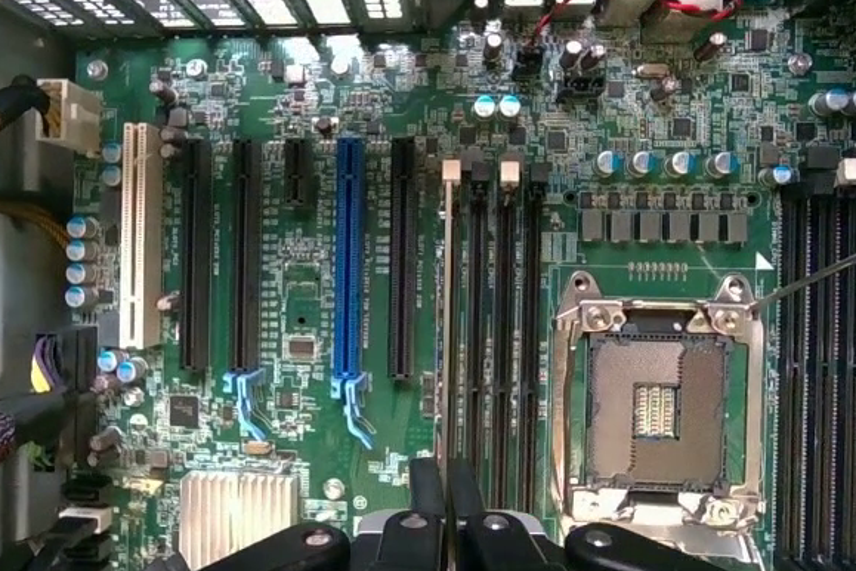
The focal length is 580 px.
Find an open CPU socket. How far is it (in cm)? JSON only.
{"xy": [655, 401], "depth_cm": 21.7}
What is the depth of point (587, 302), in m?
0.22
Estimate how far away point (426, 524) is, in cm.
10.9
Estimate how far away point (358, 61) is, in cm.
22.8
